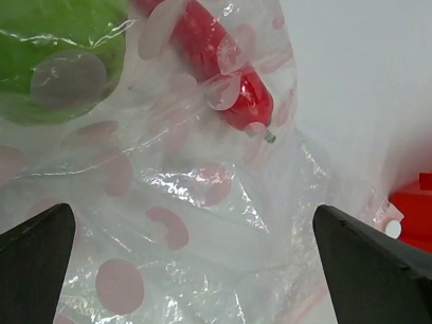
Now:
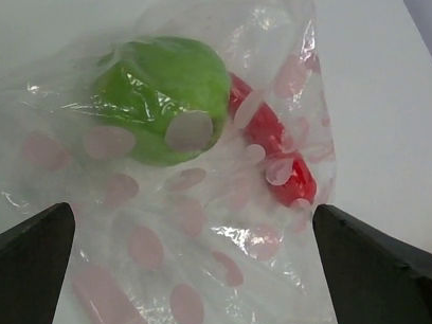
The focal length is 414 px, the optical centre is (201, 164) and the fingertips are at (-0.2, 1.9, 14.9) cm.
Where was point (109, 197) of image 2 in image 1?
out of view
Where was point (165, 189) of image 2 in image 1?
[68, 146]
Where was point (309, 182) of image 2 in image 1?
[264, 99]
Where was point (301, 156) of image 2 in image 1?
[251, 68]
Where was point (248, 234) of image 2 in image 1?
[191, 177]
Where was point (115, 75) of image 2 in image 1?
out of view
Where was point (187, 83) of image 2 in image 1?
[45, 6]
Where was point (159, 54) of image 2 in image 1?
out of view
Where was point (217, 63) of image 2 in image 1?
out of view
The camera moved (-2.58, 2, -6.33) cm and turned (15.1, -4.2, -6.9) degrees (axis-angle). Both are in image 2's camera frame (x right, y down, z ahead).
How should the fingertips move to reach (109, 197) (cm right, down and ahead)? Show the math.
Match in image 1: out of view, so can't triangulate
Estimated depth: about 24.9 cm
Right of the camera = (x - centre x) * depth / focal length = (109 - 201) * 24.9 / 414 = -5.5 cm
Down from the camera = (y - centre y) * depth / focal length = (197 - 164) * 24.9 / 414 = 2.0 cm
From the fingertips = (right, down, depth) - fingertips = (-5.5, 2.0, 24.9) - (-0.2, 1.9, 14.9) = (-5.3, 0.1, 10.0) cm
Between the fingers? no
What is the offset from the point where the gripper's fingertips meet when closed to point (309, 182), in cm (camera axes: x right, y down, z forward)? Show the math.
Match in image 1: (264, 99)
Lens distortion: small
Without the rotation = (264, 99) rotated by (-15.1, 4.2, 6.9) degrees = (296, 218)
Disparity in y = 218 - 182 = 36 px
Pixels from centre = 218 - 164 = 54 px
Depth = (focal length * move down - pixels from centre * move ahead) / disparity = (414 * 2 - 54 * (-6.33)) / 36 = (828 - (-341.82)) / 36 = 1169.82 / 36 = 32.5 cm
Right of the camera = (x - centre x) * depth / focal length = (309 - 201) * 32.5 / 414 = 8.5 cm
Down from the camera = (y - centre y) * depth / focal length = (182 - 164) * 32.5 / 414 = 1.4 cm
From the fingertips = (right, down, depth) - fingertips = (8.5, 1.4, 32.5) - (-0.2, 1.9, 14.9) = (8.7, -0.5, 17.6) cm
Between the fingers? no
